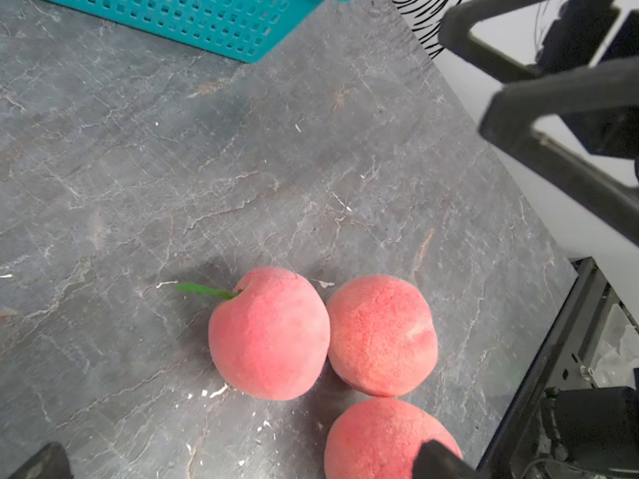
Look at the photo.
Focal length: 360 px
Operator: Compute the norm of the vector from the spot at pixel <345, 214> to the spot at pixel <106, 156>. Give it in inches. Number only.
Robot: 8.5
Operator: Of the spot at pixel <242, 14> and the spot at pixel <566, 343>, which lies nearer to the camera?
Robot: spot at pixel <242, 14>
Operator: What's the straight distance from the spot at pixel <122, 82> over to the spot at pixel <151, 356>? Give it in inches. Number only.
Robot: 7.9
Operator: Range to the spot at pixel <151, 356>? Give it in inches. Number only.
Robot: 8.1
Operator: I need to know which of the spot at pixel <345, 214> and the spot at pixel <122, 82> is farther from the camera.
Robot: spot at pixel <345, 214>
Operator: So how far away from us is the spot at pixel <613, 304> in this picture? Give it in inches. Number only.
Robot: 24.0
